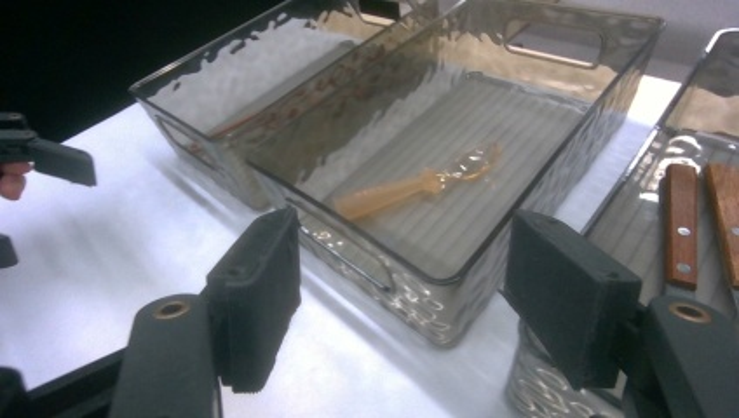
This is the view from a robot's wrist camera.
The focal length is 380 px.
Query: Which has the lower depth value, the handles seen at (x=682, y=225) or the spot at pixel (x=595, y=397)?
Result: Comparing how far the handles seen at (x=682, y=225) and the spot at pixel (x=595, y=397) are from the camera, the nearer is the spot at pixel (x=595, y=397).
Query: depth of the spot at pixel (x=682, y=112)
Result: The distance from the camera to the spot at pixel (x=682, y=112) is 0.271m.
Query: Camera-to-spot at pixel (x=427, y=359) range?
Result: The spot at pixel (x=427, y=359) lies at roughly 0.210m from the camera.
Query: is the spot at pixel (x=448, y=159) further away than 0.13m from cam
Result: Yes.
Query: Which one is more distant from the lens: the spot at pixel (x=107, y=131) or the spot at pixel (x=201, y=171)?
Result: Comparing how far the spot at pixel (x=107, y=131) and the spot at pixel (x=201, y=171) are from the camera, the farther is the spot at pixel (x=107, y=131).
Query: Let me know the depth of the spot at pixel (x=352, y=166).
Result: The z-distance from the camera to the spot at pixel (x=352, y=166) is 0.314m.
